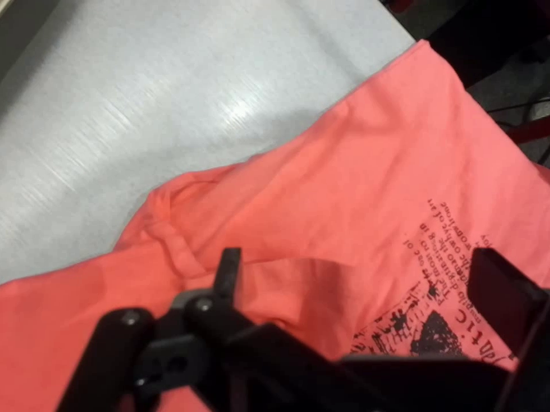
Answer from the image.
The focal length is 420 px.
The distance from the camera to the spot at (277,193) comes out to twenty-eight centimetres.
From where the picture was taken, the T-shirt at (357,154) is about thirty centimetres away.
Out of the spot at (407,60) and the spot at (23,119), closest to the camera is the spot at (23,119).
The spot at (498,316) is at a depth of fourteen centimetres.
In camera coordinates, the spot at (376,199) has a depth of thirty centimetres.
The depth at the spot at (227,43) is twenty-nine centimetres.
